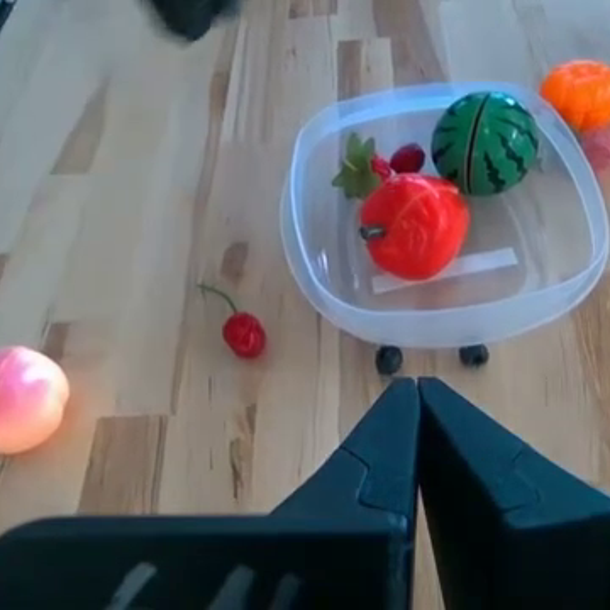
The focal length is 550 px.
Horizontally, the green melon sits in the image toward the right.
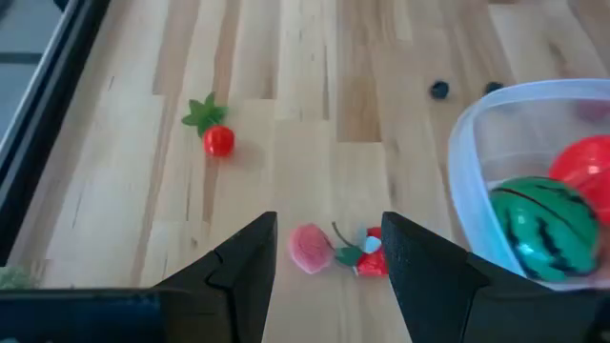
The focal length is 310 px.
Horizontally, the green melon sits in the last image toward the right.
